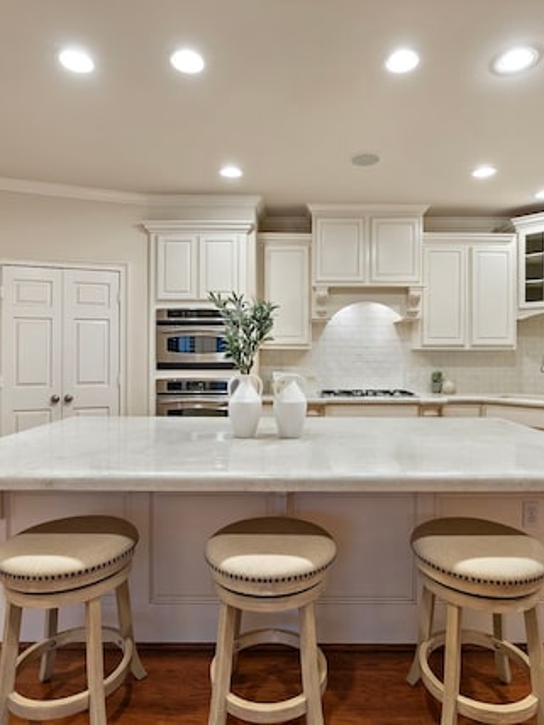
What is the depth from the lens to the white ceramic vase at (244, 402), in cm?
211.7
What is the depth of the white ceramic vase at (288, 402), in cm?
209.5
